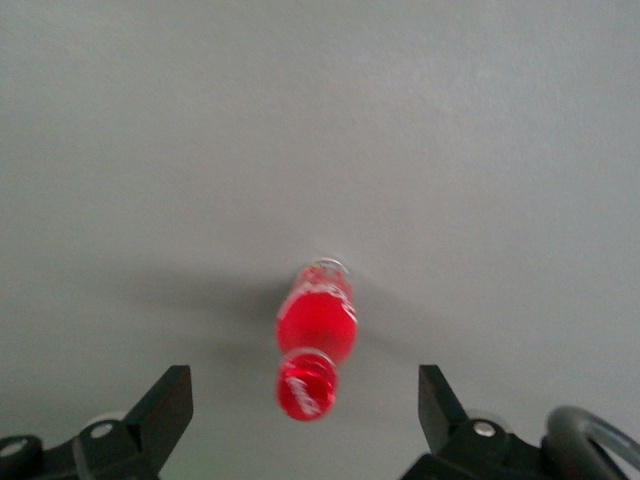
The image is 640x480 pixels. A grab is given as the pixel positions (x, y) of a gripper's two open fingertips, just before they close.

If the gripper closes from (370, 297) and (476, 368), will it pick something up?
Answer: No

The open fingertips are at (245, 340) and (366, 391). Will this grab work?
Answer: Yes

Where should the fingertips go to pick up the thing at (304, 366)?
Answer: [[262, 355], [359, 367]]

